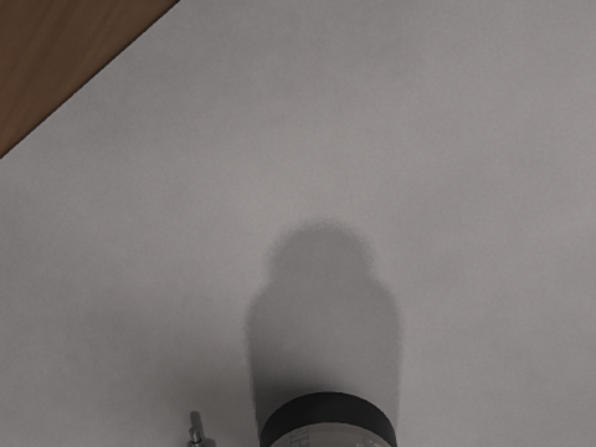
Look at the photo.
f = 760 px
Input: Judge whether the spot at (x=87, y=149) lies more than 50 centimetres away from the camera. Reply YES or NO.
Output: NO
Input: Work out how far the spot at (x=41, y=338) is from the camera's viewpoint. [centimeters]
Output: 24.4 centimetres, roughly.
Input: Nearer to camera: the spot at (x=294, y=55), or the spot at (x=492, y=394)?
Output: The spot at (x=294, y=55).
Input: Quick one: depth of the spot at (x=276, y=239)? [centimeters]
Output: It's about 22.8 centimetres away.
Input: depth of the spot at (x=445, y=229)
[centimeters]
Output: Looks like 22.7 centimetres.
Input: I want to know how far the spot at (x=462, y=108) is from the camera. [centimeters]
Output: 21.0 centimetres from the camera.
